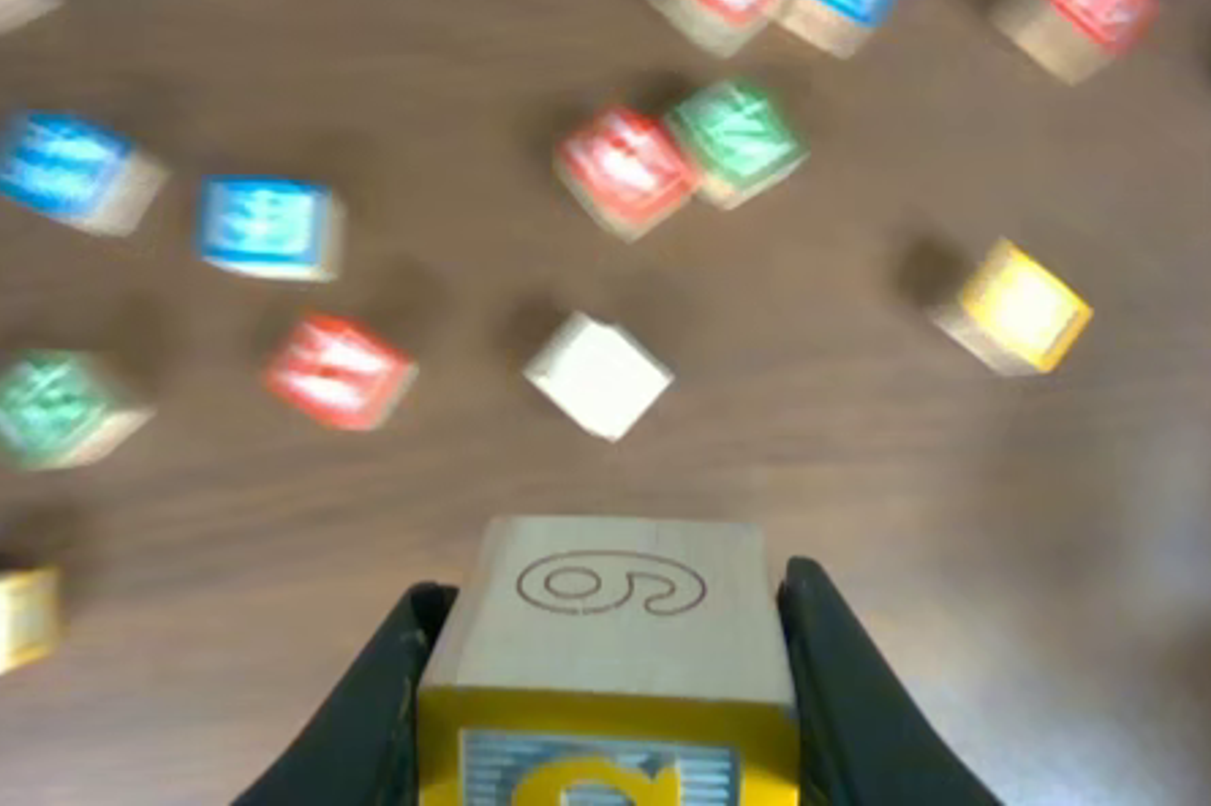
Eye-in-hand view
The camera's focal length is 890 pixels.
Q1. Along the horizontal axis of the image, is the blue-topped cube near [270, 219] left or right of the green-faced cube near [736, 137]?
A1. Left.

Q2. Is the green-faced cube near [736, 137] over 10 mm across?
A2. Yes.

